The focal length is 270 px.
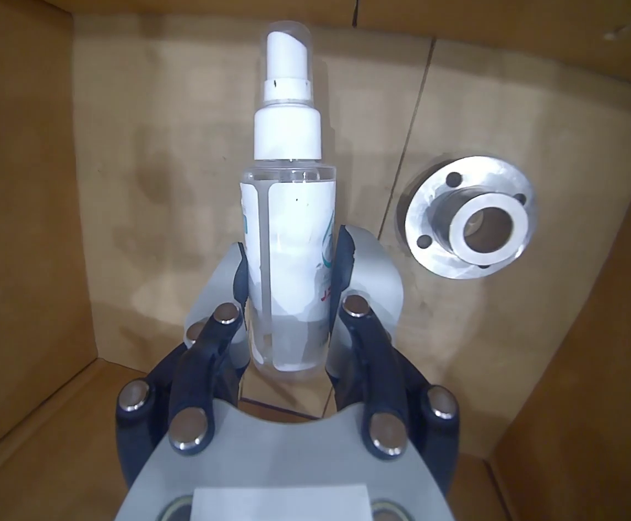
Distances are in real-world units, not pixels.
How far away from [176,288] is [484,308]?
0.586 ft

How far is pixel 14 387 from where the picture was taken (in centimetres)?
12.6

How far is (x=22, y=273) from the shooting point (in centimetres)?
12.4

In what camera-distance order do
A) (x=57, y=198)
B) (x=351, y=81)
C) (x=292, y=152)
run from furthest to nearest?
(x=57, y=198), (x=351, y=81), (x=292, y=152)

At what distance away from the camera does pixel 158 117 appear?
127mm

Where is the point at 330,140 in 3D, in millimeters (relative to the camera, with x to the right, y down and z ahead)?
(6, -56, 124)

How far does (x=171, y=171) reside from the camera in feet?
0.447

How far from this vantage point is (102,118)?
0.130 m

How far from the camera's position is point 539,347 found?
0.150 meters

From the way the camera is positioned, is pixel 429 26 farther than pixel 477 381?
No

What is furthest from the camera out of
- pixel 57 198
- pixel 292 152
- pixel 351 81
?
pixel 57 198

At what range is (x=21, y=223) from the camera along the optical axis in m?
0.119

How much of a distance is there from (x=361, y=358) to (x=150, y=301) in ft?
0.496

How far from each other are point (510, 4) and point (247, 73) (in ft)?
0.339

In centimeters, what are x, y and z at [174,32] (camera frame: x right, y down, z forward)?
(-6.7, -10.8, 11.3)

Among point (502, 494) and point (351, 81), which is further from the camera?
point (502, 494)

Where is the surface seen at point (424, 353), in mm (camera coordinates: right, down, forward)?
(63, 55, 160)

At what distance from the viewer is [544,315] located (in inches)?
5.65

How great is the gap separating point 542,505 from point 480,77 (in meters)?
0.210

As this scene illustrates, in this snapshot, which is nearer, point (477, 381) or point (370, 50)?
point (370, 50)

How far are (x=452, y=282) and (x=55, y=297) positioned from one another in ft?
0.762

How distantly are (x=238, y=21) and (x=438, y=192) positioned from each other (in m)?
0.117

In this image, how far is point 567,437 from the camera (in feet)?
0.425
